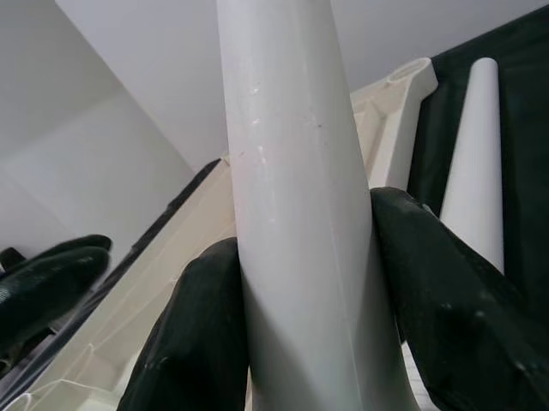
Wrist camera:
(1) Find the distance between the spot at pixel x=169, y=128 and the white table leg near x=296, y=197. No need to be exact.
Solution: Roughly 82 centimetres.
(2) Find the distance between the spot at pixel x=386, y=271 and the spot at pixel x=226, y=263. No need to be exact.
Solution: Roughly 4 centimetres.
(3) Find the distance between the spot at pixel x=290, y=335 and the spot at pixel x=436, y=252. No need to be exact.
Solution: Roughly 3 centimetres.
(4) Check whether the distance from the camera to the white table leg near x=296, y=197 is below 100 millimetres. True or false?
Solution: True.
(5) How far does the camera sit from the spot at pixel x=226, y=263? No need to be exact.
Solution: 8 centimetres from the camera.
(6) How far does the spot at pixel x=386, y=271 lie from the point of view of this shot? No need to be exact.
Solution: That's 8 centimetres.
